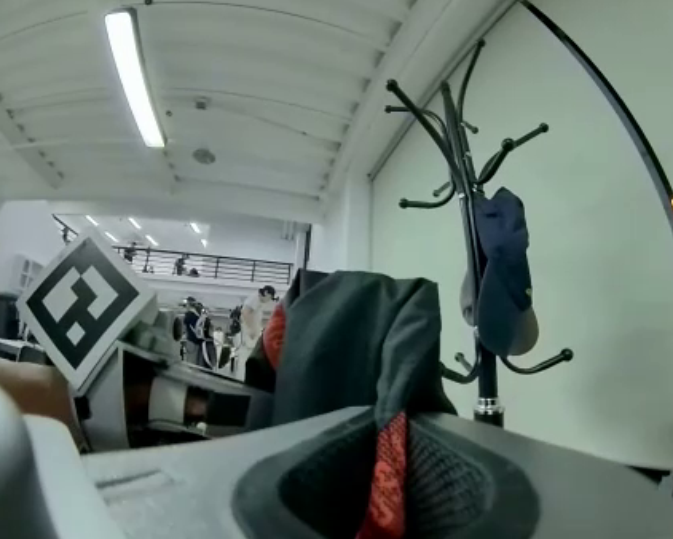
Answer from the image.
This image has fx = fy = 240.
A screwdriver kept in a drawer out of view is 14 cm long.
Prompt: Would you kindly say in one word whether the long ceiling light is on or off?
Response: On

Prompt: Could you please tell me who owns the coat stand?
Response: I can't tell from the photo.

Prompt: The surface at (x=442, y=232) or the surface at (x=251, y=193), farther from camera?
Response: The surface at (x=251, y=193)

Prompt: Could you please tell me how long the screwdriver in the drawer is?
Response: 14 cm

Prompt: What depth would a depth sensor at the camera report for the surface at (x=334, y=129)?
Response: Roughly 2.12 m

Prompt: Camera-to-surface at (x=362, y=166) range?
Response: Roughly 2.15 m

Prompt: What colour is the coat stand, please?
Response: Black

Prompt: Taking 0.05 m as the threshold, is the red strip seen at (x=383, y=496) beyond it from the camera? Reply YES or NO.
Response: YES

